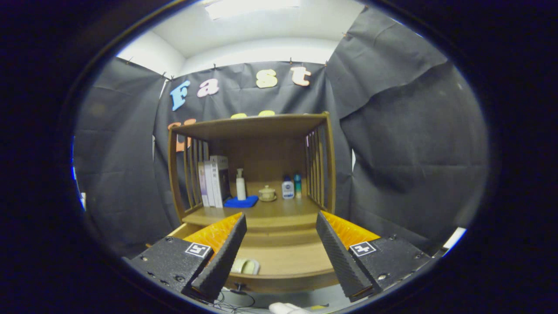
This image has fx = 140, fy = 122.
The spot at (234, 179) has a depth from the camera of 84.4 centimeters.
In terms of distance to the camera, between the spot at (195, 131) and the spot at (302, 171) the larger belongs to the spot at (302, 171).
The camera is separated from the spot at (177, 188) by 44.1 centimeters.
The camera sees the spot at (276, 144) at a depth of 90.0 centimeters.
The distance between the lens and the spot at (282, 165) is 90.3 centimeters.
The spot at (195, 148) appears at a camera distance of 66.1 centimeters.
Measured in 3D, the distance from the spot at (276, 144) to the spot at (234, 179) is 36.6 centimeters.
